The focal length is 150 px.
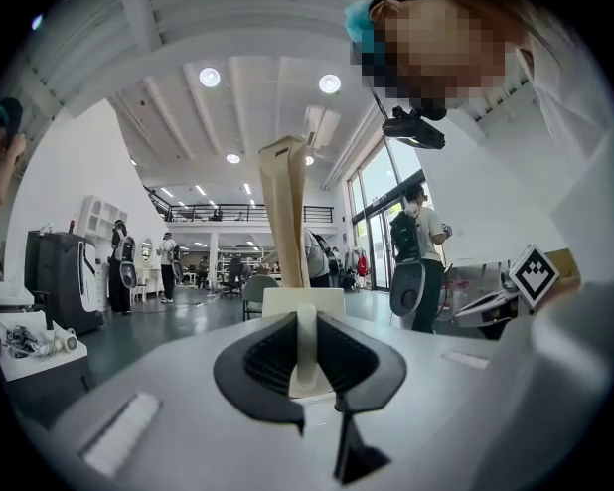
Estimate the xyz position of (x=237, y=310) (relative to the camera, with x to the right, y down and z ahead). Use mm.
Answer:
(-1398, 1336, 2766)

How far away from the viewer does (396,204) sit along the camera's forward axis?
3579 mm

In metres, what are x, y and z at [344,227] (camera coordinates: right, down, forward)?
(1.558, -0.767, 6.126)

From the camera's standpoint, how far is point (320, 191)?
289.22 inches

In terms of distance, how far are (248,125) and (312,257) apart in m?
6.142

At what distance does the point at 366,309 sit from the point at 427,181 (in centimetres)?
277.2

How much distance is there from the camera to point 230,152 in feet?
19.614

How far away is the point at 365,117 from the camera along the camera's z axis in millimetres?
3464

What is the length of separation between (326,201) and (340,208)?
3.757ft

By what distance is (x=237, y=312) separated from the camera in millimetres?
2629

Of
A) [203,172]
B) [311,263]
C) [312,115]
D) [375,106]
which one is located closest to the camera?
[311,263]

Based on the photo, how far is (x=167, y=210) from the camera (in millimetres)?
5099

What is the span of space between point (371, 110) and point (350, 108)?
1018mm

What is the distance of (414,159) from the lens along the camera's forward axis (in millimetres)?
2859

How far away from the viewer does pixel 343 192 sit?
6.187 meters

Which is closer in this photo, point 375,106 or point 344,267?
point 375,106

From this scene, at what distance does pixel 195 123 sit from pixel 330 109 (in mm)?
5247

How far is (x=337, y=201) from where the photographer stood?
22.356 feet

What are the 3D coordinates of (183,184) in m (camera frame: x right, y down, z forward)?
(-6.183, -3.013, 5.860)

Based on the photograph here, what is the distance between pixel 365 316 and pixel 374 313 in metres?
0.222

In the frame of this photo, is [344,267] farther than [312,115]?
Yes

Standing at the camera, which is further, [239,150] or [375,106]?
[239,150]

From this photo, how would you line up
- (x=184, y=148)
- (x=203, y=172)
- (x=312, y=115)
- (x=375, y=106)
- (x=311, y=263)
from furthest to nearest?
1. (x=203, y=172)
2. (x=184, y=148)
3. (x=312, y=115)
4. (x=375, y=106)
5. (x=311, y=263)
